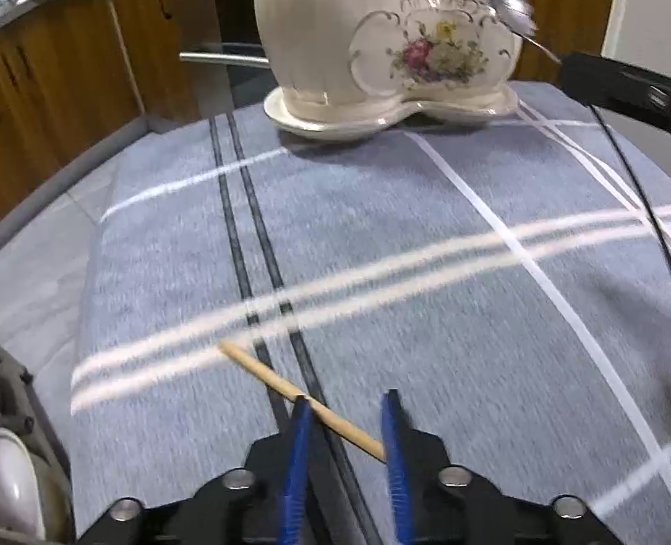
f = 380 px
**Question:** hey which is further back, pixel (193, 434) or pixel (240, 508)
**Answer:** pixel (193, 434)

**Question:** How far does the camera sit from pixel (556, 170)?
**Answer:** ~8.8 inches

**Question:** Which would the camera see as farther away: pixel (320, 254) or pixel (318, 137)?
**Answer:** pixel (318, 137)

**Question:** Compare the depth of pixel (240, 369) and pixel (508, 451); which is closer to the camera?
**Answer:** pixel (508, 451)

